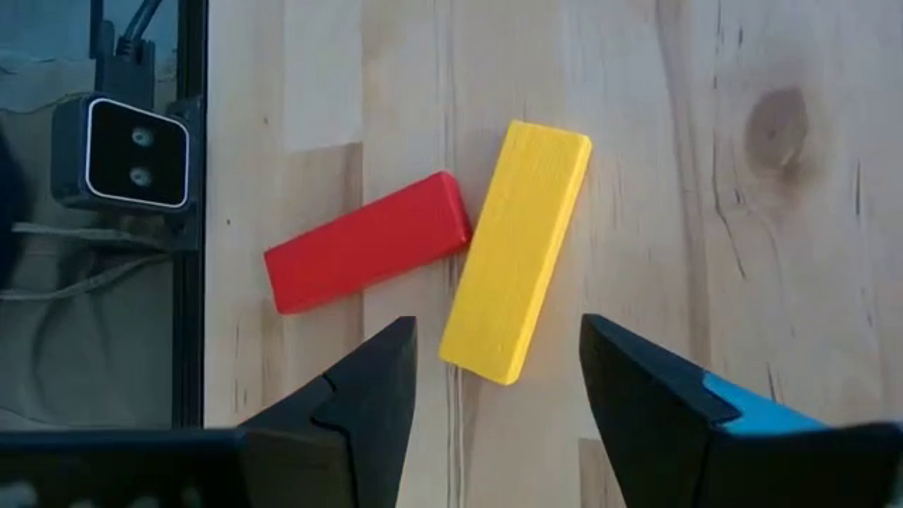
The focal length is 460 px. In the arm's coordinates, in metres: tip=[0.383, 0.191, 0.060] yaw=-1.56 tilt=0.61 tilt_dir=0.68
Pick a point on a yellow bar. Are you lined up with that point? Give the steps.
Yellow bar: at (515, 250)
Where the gripper would land if it went straight down: (559, 322)
Offset right in the picture ≈ -0.012 m
Offset up in the picture ≈ 0.025 m
Picture right, in the arm's axes = (cos(yaw), sin(yaw)) = (cos(-1.56), sin(-1.56)) = (0.011, -1.000)
Picture up, in the arm's axes = (-sin(yaw), cos(yaw)) = (1.000, 0.011)
Move = offset right × picture right + offset up × picture up = -0.012 × (0.011, -1.000) + 0.025 × (1.000, 0.011) = (0.025, 0.012) m
Target = tip + move = (0.383, 0.191) + (0.025, 0.012) = (0.408, 0.203) m
Distance to move = √(0.025² + 0.012²) = 0.028 m
Lined up (within 0.02 m)? 0.028 ≥ 0.02, so no
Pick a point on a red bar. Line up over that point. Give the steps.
Red bar: at (368, 242)
Where the gripper would land if it went straight down: (559, 322)
Offset right in the picture ≈ -0.072 m
Offset up in the picture ≈ 0.031 m
Picture right, in the arm's axes = (cos(yaw), sin(yaw)) = (cos(-1.56), sin(-1.56)) = (0.011, -1.000)
Picture up, in the arm's axes = (-sin(yaw), cos(yaw)) = (1.000, 0.011)
Move = offset right × picture right + offset up × picture up = -0.072 × (0.011, -1.000) + 0.031 × (1.000, 0.011) = (0.030, 0.072) m
Target = tip + move = (0.383, 0.191) + (0.030, 0.072) = (0.413, 0.263) m
Distance to move = √(0.030² + 0.072²) = 0.078 m
Lined up to begin with (within 0.02 m)? 0.078 ≥ 0.02, so no
